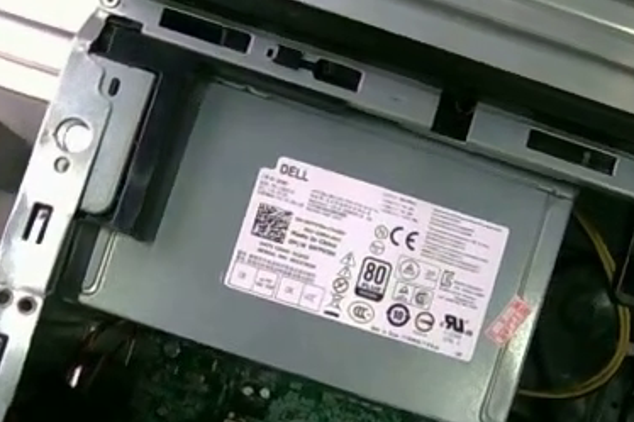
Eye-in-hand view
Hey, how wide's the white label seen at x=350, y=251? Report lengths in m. 0.042
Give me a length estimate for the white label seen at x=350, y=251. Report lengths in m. 0.078
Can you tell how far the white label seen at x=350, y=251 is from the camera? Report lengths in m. 0.202
